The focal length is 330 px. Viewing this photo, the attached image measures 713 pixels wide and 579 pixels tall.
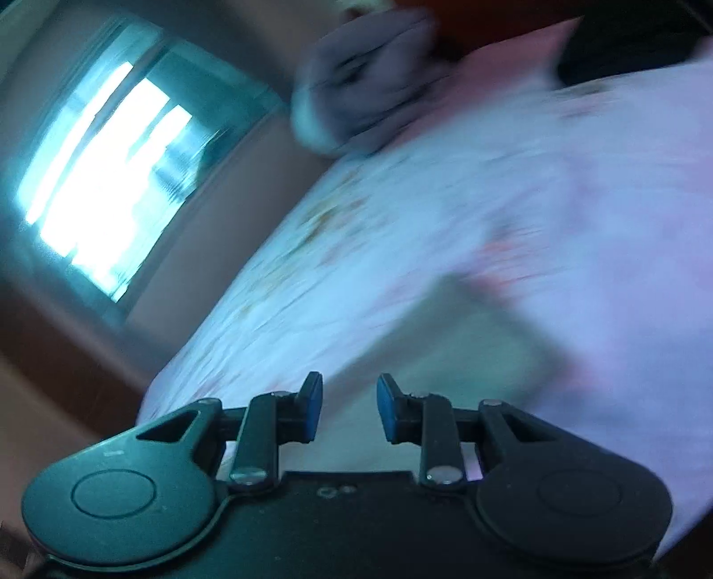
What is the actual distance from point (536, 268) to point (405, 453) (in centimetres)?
16.4

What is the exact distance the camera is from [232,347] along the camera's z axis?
0.705 meters

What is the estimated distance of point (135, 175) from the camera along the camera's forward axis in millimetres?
1556

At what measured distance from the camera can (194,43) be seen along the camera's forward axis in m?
1.193

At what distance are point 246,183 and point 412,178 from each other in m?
1.402

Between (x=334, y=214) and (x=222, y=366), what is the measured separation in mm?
419

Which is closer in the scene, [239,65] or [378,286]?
[378,286]

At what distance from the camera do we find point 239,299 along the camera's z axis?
0.965 metres

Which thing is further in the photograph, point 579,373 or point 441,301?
point 441,301

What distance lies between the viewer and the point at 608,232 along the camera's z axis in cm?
18.5

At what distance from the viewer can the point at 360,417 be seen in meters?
0.264

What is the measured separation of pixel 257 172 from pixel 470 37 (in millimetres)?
1306

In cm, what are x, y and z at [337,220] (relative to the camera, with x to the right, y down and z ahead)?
(-3.5, -17.8, 68.2)

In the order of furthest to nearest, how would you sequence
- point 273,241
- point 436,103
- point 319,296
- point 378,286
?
point 273,241, point 436,103, point 319,296, point 378,286

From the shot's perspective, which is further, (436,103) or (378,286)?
(436,103)

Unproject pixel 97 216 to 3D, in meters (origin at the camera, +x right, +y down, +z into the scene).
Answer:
(-1.588, -0.552, 1.553)

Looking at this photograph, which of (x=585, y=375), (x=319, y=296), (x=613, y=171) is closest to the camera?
(x=585, y=375)

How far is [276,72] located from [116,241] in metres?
1.373

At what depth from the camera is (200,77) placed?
142.6 centimetres

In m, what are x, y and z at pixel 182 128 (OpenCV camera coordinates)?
(-0.996, -1.028, 1.545)

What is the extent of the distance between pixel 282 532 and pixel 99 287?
7.413 feet

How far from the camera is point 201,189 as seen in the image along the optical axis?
5.293ft

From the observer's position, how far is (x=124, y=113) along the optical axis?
1374 mm
